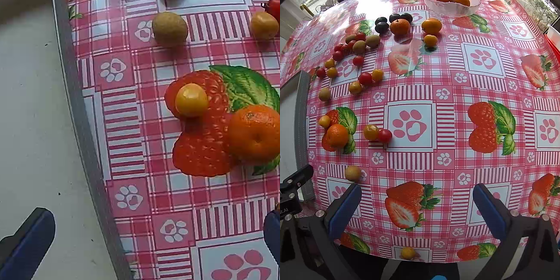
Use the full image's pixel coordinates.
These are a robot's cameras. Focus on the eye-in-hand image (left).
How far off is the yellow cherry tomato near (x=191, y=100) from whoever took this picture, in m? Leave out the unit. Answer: 0.160
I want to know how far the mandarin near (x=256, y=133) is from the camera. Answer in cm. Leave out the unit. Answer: 13.9
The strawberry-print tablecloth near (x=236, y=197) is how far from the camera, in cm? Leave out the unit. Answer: 17.0
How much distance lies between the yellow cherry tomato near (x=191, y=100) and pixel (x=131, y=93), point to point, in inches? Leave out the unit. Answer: 1.8
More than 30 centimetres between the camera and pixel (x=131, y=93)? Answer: No.
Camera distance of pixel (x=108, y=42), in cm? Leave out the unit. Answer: 18.6
